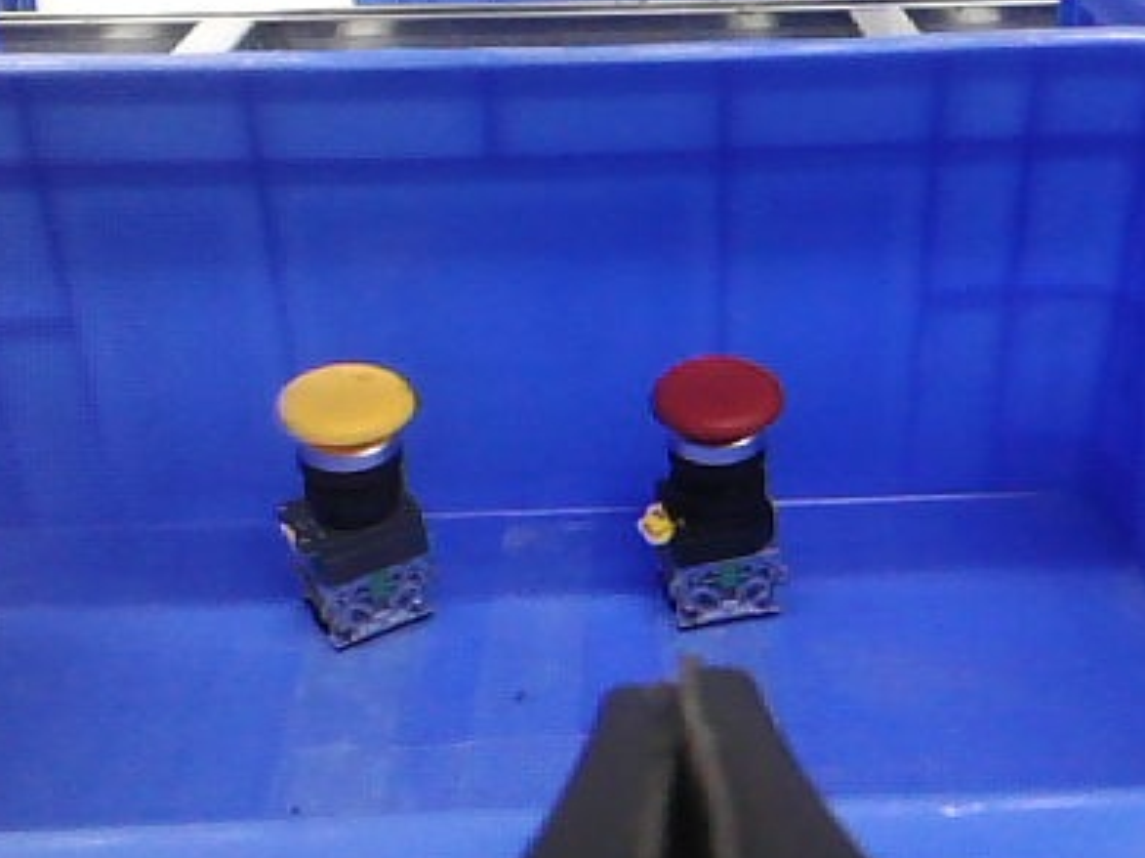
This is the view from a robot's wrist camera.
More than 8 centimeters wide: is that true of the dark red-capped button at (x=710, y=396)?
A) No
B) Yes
A)
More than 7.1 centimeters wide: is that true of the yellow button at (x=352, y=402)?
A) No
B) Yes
A)
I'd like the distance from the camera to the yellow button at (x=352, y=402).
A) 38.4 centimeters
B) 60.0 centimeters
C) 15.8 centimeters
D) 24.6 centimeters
A)
